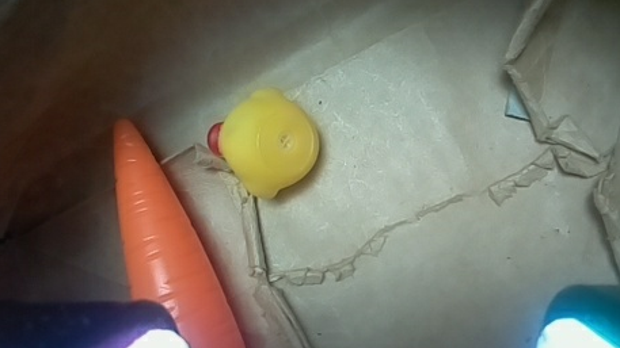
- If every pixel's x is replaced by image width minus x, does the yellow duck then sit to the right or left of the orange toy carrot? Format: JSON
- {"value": "left"}
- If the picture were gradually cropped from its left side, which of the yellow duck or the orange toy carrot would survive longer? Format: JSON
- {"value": "the yellow duck"}
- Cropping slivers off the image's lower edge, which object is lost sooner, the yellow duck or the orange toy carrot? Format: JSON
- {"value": "the orange toy carrot"}
